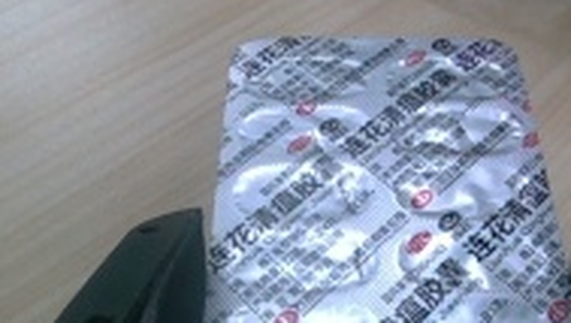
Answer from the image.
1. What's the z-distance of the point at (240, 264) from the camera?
roughly 9.7 centimeters
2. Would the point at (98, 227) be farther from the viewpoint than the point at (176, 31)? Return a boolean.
false
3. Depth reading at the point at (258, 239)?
roughly 9.9 centimeters
